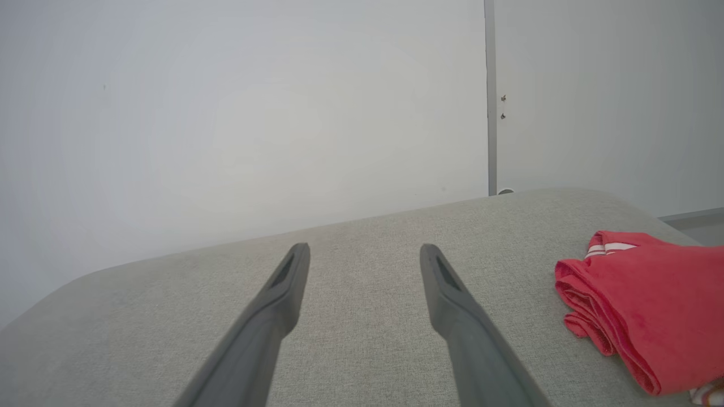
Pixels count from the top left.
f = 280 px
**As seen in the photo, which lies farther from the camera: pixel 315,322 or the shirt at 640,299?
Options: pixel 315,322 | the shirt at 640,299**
pixel 315,322

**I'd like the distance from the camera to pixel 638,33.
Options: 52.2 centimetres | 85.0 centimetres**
52.2 centimetres

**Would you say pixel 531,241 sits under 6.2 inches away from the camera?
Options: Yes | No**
No

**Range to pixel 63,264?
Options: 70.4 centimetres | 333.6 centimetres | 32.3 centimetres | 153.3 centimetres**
70.4 centimetres

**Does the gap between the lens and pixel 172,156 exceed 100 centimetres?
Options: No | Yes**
No

